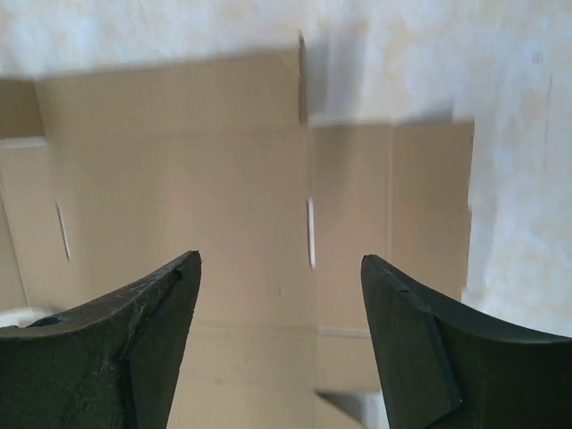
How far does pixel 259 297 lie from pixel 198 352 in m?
0.092

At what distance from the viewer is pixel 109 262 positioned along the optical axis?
349 millimetres

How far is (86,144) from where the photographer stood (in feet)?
1.076

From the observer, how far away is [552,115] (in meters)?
0.246

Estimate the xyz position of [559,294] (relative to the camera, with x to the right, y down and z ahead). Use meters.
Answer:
(0.213, 0.060, 0.270)

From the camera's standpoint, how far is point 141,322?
0.090 meters

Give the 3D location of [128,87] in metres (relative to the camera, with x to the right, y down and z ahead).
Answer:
(-0.139, -0.115, 0.307)

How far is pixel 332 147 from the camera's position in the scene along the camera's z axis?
28.2cm

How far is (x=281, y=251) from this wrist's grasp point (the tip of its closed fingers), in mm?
160

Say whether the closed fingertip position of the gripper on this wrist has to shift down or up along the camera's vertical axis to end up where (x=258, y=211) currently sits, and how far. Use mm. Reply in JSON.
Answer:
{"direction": "up", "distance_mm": 25}

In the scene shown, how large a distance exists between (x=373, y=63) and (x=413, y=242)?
14.3 cm

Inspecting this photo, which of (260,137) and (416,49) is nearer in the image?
(416,49)

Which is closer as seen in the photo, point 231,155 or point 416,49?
point 416,49

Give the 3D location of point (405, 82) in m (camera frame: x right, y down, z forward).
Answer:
(0.089, -0.101, 0.261)

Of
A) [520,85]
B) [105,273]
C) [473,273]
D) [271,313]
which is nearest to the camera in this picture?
[520,85]

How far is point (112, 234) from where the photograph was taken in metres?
0.342

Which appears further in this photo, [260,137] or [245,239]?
[245,239]

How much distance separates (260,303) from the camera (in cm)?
32.3

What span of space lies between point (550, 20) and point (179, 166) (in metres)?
0.298

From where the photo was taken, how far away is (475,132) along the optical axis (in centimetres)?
25.8

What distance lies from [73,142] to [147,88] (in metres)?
0.095

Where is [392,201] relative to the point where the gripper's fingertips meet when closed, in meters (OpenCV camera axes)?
(0.089, -0.033, 0.131)

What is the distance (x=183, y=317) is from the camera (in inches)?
5.04

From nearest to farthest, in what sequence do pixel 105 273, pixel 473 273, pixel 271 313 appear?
1. pixel 473 273
2. pixel 271 313
3. pixel 105 273

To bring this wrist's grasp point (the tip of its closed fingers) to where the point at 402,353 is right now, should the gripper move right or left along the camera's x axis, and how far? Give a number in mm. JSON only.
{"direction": "right", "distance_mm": 37}

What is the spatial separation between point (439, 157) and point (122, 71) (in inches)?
10.87

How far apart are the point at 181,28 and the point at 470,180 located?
0.261 meters
